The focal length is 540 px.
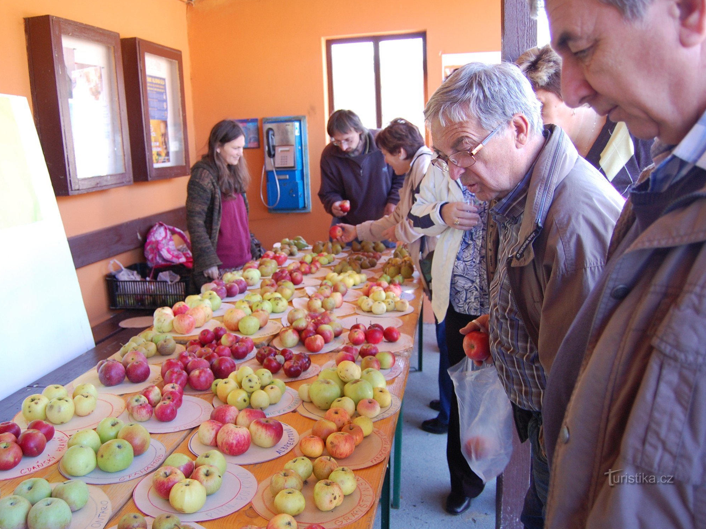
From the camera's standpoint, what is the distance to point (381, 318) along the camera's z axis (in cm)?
256

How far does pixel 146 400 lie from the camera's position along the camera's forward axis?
64.8 inches

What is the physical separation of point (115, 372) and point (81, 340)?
1103mm

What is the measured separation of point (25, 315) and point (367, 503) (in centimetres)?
188

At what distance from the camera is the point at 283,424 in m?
1.62

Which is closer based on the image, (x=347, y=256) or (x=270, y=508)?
(x=270, y=508)

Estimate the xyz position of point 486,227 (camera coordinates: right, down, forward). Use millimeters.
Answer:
(507, -141, 2099)

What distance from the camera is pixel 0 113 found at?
2.38 metres

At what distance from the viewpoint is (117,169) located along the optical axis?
4.65 metres

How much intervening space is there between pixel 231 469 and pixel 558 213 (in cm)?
102

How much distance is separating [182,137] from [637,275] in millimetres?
5585

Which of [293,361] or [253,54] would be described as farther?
[253,54]

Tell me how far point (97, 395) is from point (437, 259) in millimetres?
1564

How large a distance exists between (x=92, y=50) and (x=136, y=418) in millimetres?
3761

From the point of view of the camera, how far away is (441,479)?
3050 millimetres

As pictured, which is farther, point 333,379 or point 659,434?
point 333,379

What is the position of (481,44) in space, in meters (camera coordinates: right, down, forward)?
(1.31, -2.26, 5.62)

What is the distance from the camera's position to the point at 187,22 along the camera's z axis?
6.16 meters

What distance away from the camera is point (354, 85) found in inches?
247

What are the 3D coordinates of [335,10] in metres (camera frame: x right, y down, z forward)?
(-0.19, -2.76, 5.88)

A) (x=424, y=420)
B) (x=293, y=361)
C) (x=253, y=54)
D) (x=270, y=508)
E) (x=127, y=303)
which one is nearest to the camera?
(x=270, y=508)

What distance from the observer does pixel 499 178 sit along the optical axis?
4.87 feet

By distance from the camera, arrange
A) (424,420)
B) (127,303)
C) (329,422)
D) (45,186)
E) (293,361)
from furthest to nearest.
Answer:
(127,303) → (424,420) → (45,186) → (293,361) → (329,422)
